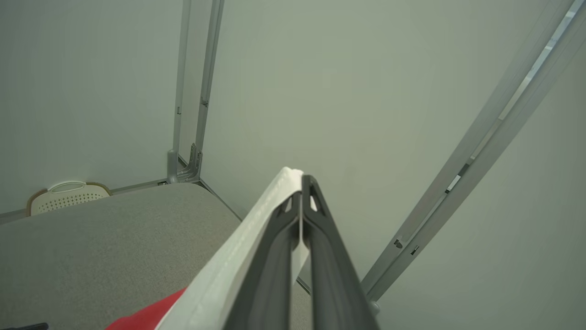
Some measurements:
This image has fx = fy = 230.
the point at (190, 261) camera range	458 mm
